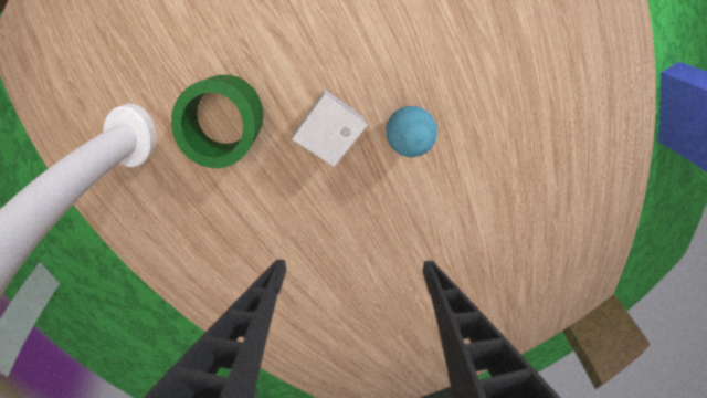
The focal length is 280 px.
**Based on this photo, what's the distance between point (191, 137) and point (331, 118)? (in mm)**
171 mm

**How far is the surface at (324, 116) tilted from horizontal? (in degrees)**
0 deg

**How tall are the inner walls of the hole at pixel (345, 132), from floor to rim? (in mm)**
5 mm

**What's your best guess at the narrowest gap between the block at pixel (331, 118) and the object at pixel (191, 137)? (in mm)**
42 mm

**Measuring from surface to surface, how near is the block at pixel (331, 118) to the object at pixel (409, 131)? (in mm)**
25 mm

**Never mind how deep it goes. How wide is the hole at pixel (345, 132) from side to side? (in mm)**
12 mm

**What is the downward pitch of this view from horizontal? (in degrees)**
58 deg

